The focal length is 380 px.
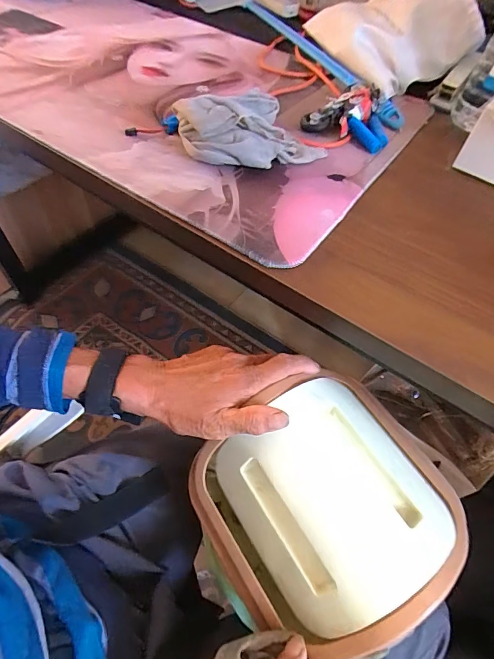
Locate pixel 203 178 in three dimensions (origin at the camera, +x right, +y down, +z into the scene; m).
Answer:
(-0.046, -0.157, 0.392)

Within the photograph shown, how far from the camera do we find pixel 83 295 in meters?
1.252

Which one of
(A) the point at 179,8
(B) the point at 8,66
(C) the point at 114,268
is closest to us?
(B) the point at 8,66

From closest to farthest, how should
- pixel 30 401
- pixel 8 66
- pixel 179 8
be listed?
pixel 30 401, pixel 8 66, pixel 179 8

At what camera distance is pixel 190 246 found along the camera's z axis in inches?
14.63

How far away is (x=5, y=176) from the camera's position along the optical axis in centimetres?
95.2

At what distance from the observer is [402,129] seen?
476 millimetres

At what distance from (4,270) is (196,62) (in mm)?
924

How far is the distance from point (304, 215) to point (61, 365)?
0.870ft

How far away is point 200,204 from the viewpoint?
36.5 cm

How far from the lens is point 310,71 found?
1.774 feet

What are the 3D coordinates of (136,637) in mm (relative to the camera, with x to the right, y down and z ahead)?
(-101, 282, 344)

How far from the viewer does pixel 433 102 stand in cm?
53.1

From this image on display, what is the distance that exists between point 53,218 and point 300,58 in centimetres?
104.5

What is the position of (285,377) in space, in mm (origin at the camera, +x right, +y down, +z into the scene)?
(37, 46, 359)

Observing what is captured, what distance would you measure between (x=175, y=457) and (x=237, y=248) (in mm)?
261

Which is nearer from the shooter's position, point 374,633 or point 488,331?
point 374,633

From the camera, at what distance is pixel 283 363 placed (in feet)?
1.171

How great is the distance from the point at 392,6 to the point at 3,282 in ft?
3.892

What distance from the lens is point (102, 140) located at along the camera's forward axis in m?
0.419

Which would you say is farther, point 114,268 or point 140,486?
point 114,268

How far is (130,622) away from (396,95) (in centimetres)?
70.9
